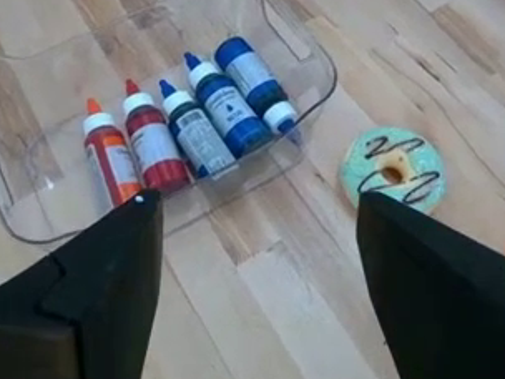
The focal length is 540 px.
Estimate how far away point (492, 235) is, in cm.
43.4
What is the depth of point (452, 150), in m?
0.475
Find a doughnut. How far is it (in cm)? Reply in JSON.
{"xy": [394, 167], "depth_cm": 43.7}
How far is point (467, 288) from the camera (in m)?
0.067
